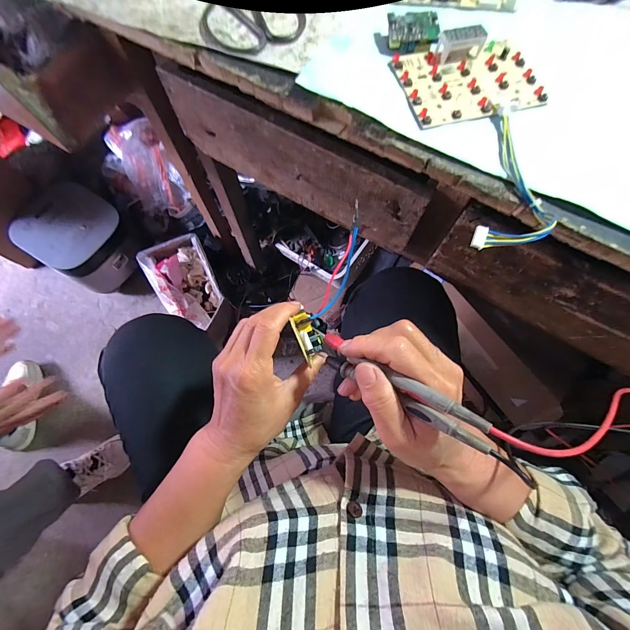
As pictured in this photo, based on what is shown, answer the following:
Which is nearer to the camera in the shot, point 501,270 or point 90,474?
point 501,270

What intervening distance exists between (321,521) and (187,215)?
1039mm

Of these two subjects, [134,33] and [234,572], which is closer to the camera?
[234,572]

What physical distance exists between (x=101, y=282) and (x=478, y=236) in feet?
3.659

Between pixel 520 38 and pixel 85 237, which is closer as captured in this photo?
pixel 520 38

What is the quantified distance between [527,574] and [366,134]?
36.9cm

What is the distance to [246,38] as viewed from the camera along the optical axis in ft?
1.032

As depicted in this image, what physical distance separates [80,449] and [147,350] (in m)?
0.925

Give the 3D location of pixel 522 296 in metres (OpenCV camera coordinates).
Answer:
(0.267, -0.024, 0.396)

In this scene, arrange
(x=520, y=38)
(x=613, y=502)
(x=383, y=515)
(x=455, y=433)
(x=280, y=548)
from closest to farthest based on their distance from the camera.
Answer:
(x=455, y=433), (x=280, y=548), (x=383, y=515), (x=520, y=38), (x=613, y=502)

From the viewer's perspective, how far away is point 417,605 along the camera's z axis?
0.188 m

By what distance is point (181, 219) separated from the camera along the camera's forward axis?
41.31 inches

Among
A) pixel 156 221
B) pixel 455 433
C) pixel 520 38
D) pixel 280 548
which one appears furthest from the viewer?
pixel 156 221

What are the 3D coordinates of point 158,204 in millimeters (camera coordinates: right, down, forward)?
(-516, -365, 1019)

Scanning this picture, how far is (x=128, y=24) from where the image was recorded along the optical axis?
323 millimetres

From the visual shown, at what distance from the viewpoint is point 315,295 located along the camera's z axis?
2.986 ft

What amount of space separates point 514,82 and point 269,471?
18.93 inches

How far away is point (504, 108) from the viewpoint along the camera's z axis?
0.270 metres

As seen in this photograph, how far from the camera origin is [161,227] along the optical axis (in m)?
1.097

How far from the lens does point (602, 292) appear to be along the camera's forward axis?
0.324 metres

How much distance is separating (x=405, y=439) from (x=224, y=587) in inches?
5.65

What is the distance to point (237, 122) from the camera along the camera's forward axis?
0.409 metres

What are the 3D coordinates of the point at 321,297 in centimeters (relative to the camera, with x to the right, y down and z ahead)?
(1.8, -5.1, 90.3)
